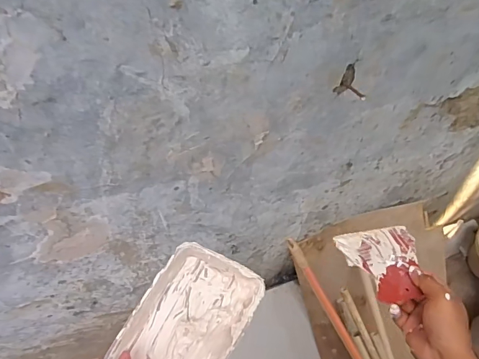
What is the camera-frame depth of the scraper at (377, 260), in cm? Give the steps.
Edges: (336, 248), (416, 248)
True size parallel to the image plane ≈ 10.5 cm
Apparent size = 416 − 336 = 80 px
Focal length ≈ 420 px
Depth = focal length × true size ÷ apparent size = 420 × 10.5 ÷ 80 = 55.1 cm
